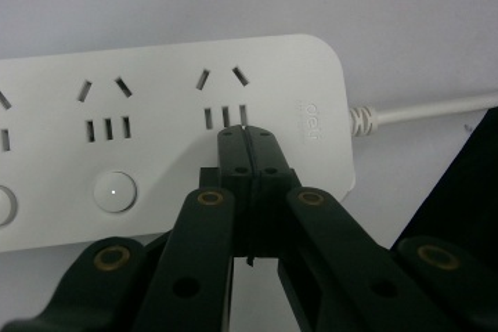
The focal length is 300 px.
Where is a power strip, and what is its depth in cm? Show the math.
Pixel: (72, 134)
Edge pixels: (127, 50), (143, 233)
Span in the image = √((143 - 127)² + (233 - 50)²) = 184 px
Real span ≈ 6.7 cm
Depth = focal length × real span / span in the image = 300 × 6.7 / 184 = 10.9 cm
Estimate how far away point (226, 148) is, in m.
0.089
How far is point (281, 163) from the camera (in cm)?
8.2
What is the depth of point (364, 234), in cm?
6.0
